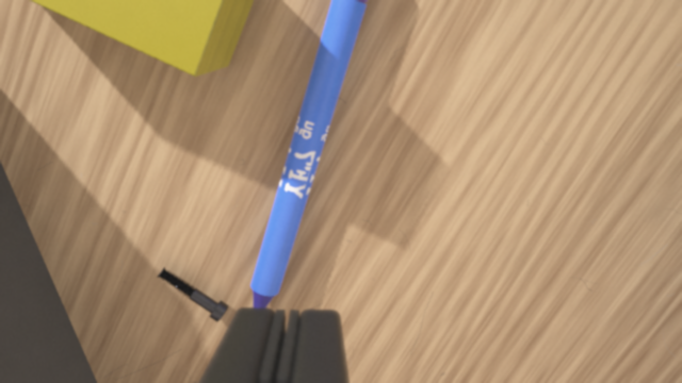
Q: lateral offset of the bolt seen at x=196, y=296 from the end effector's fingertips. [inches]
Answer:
left by 1.8 in
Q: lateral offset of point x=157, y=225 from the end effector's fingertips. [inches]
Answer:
left by 2.4 in
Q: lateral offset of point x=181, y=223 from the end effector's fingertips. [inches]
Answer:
left by 2.0 in
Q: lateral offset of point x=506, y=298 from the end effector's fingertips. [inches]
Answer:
right by 2.9 in
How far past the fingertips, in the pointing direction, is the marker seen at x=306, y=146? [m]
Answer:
0.088 m
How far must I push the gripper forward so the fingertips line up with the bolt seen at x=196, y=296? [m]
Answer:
0.094 m
